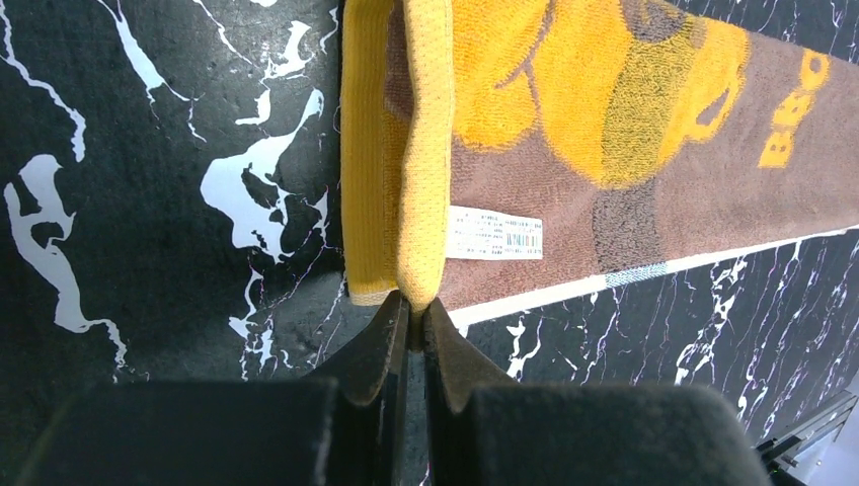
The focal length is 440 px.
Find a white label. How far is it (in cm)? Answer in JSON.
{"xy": [490, 235], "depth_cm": 17.6}
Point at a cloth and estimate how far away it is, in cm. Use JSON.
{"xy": [616, 118], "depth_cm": 20.5}
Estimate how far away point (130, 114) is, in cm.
11.7
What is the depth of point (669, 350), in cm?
32.4
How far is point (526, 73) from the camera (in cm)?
17.0
